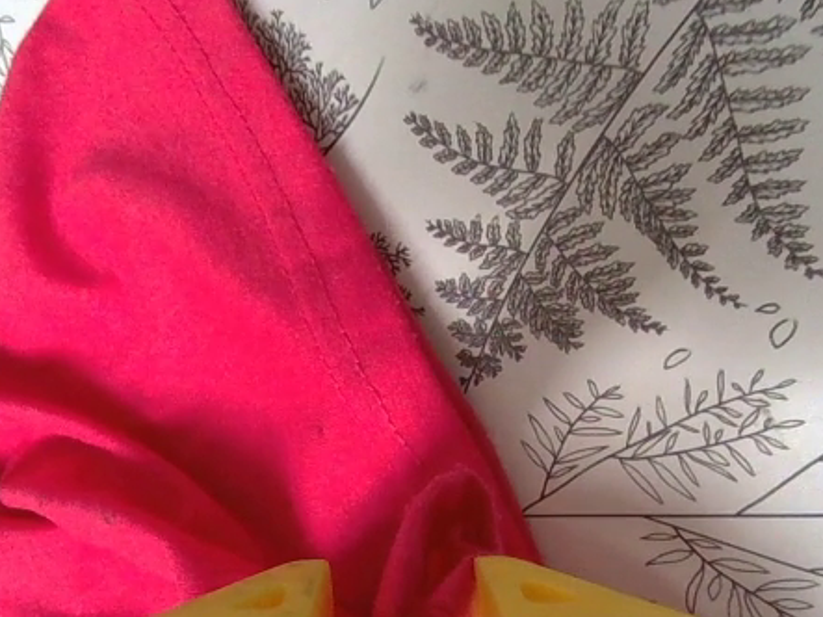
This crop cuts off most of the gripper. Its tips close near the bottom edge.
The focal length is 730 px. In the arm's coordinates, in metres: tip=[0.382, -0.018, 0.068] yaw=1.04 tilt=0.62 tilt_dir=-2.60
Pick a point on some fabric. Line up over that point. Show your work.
Fabric: at (171, 391)
Where the gripper would land: (550, 462)
Gap right in the image ≈ -0.096 m
Gap up in the image ≈ 0.004 m
Image right, in the arm's axes = (cos(yaw), sin(yaw)) = (cos(1.04), sin(1.04)) = (0.506, 0.862)
Image up, in the arm's axes = (-sin(yaw), cos(yaw)) = (-0.862, 0.506)
Move = gap right × image right + gap up × image up = -0.096 × (0.506, 0.862) + 0.004 × (-0.862, 0.506) = (-0.052, -0.081) m
Target = tip + move = (0.382, -0.018) + (-0.052, -0.081) = (0.330, -0.099) m
Distance to move = √((-0.052)² + (-0.081)²) = 0.096 m
Lined up before the move (within 0.02 m)? 0.096 ≥ 0.02, so no
